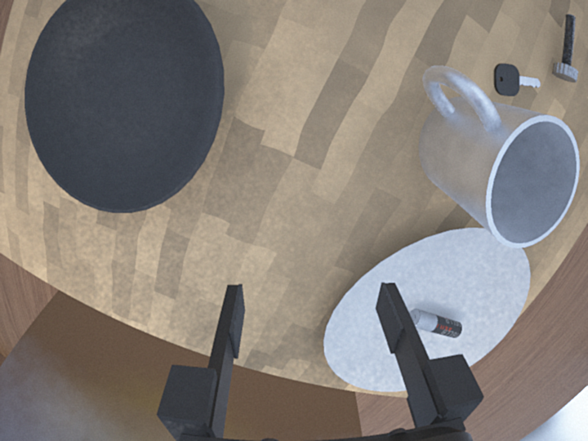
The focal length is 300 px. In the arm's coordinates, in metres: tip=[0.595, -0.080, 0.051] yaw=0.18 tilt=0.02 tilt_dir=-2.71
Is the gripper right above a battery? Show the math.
Battery: pixel (436, 323)
Where the gripper would land: (304, 215)
Offset right in the image ~ 0.131 m
Offset up in the image ~ -0.103 m
Image right, in the arm's axes = (cos(yaw), sin(yaw)) = (cos(0.18), sin(0.18)) = (0.984, 0.179)
Image up, in the arm's axes = (-sin(yaw), cos(yaw)) = (-0.179, 0.984)
Move = offset right * image right + offset up * image up = 0.131 * (0.984, 0.179) + (-0.103) * (-0.179, 0.984) = (0.147, -0.078) m
Target = tip + move = (0.595, -0.080) + (0.147, -0.078) = (0.742, -0.158) m
Length of the move = sqrt(0.147**2 + (-0.078)**2) = 0.166 m
Lined up (within 0.02 m)? 0.166 >= 0.02, so no
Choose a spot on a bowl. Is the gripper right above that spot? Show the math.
Bowl: pixel (124, 100)
Where the gripper would land: (304, 215)
Offset right in the image ~ -0.130 m
Offset up in the image ~ 0.091 m
Image right, in the arm's axes = (cos(yaw), sin(yaw)) = (cos(0.18), sin(0.18)) = (0.984, 0.179)
Image up, in the arm's axes = (-sin(yaw), cos(yaw)) = (-0.179, 0.984)
Move = offset right * image right + offset up * image up = -0.130 * (0.984, 0.179) + 0.091 * (-0.179, 0.984) = (-0.144, 0.066) m
Target = tip + move = (0.595, -0.080) + (-0.144, 0.066) = (0.451, -0.014) m
Length of the move = sqrt((-0.144)**2 + 0.066**2) = 0.158 m
Lined up (within 0.02 m)? 0.158 >= 0.02, so no
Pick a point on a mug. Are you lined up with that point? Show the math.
Mug: pixel (478, 152)
Where the gripper would land: (304, 215)
Offset right in the image ~ 0.082 m
Offset up in the image ~ 0.070 m
Image right, in the arm's axes = (cos(yaw), sin(yaw)) = (cos(0.18), sin(0.18)) = (0.984, 0.179)
Image up, in the arm's axes = (-sin(yaw), cos(yaw)) = (-0.179, 0.984)
Move = offset right * image right + offset up * image up = 0.082 * (0.984, 0.179) + 0.070 * (-0.179, 0.984) = (0.068, 0.084) m
Target = tip + move = (0.595, -0.080) + (0.068, 0.084) = (0.663, 0.004) m
Length of the move = sqrt(0.068**2 + 0.084**2) = 0.108 m
Lined up (within 0.02 m)? 0.108 >= 0.02, so no
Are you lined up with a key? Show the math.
Key: pixel (510, 80)
Where the gripper would land: (304, 215)
Offset right in the image ~ 0.156 m
Offset up in the image ~ 0.119 m
Image right, in the arm's axes = (cos(yaw), sin(yaw)) = (cos(0.18), sin(0.18)) = (0.984, 0.179)
Image up, in the arm's axes = (-sin(yaw), cos(yaw)) = (-0.179, 0.984)
Move = offset right * image right + offset up * image up = 0.156 * (0.984, 0.179) + 0.119 * (-0.179, 0.984) = (0.132, 0.145) m
Target = tip + move = (0.595, -0.080) + (0.132, 0.145) = (0.727, 0.065) m
Length of the move = sqrt(0.132**2 + 0.145**2) = 0.196 m
Lined up (within 0.02 m)? 0.196 >= 0.02, so no
